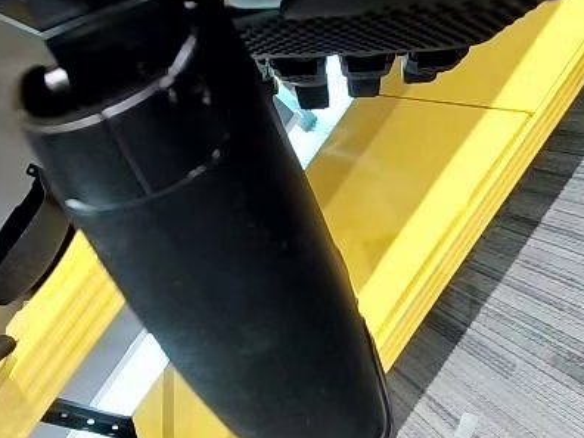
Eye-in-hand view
<question>The spot at pixel [406, 22] is how far from the camera?</question>
<answer>6.6 centimetres</answer>
<question>Which is nearer in depth, the spot at pixel [322, 282] or the spot at pixel [403, 270]?</question>
<answer>The spot at pixel [322, 282]</answer>
<question>Camera-to-spot at pixel [190, 177] range?</question>
<answer>6.3 centimetres</answer>
<question>Depth to the spot at pixel [418, 295], please.</question>
<answer>59.5 centimetres</answer>
<question>Could you estimate how far the spot at pixel [509, 432] is from the camera?</question>
<answer>63.3 centimetres</answer>
<question>how far is it the spot at pixel [509, 432] to the spot at pixel [406, 22]</question>
<answer>72.8 centimetres</answer>
